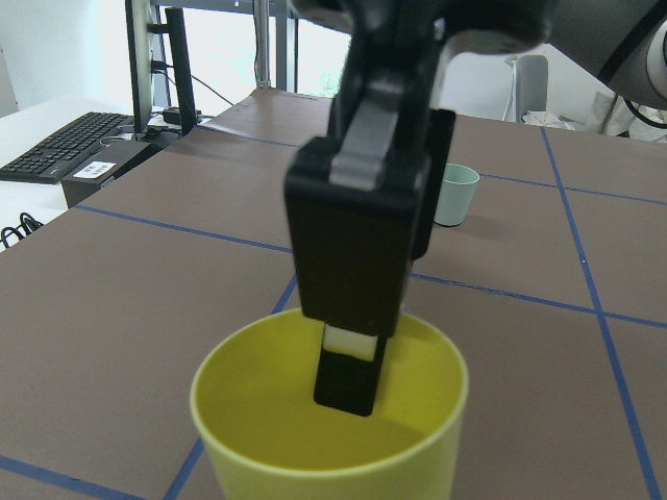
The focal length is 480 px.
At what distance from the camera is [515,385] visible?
0.519 meters

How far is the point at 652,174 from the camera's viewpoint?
1.054m

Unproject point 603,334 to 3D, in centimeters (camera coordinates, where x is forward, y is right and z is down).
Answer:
(59.9, 33.5, 10.3)

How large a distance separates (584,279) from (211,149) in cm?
73.5

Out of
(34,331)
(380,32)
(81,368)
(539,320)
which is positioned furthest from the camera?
(539,320)

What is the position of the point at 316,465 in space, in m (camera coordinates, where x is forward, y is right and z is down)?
(0.203, -0.007, 0.089)

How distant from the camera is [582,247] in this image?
0.771 m

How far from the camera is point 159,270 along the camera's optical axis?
649 mm

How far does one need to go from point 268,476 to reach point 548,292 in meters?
0.603

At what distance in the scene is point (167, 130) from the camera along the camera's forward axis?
1.216 meters

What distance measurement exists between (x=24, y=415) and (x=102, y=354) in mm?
90

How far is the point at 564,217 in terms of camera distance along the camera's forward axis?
857 mm

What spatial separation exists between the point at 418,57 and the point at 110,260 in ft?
1.961

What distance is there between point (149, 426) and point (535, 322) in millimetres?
460

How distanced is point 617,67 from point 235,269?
488 millimetres

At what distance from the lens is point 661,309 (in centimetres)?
64.9

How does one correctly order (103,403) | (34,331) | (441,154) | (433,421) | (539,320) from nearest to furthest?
(433,421) → (441,154) → (103,403) → (34,331) → (539,320)

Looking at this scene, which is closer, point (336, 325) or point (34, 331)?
point (336, 325)

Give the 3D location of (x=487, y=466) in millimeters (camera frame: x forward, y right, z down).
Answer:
(436, 139, 194)

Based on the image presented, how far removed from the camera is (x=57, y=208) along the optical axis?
95.5 cm

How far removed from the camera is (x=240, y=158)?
98.1 cm

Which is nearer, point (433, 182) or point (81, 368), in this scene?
point (433, 182)
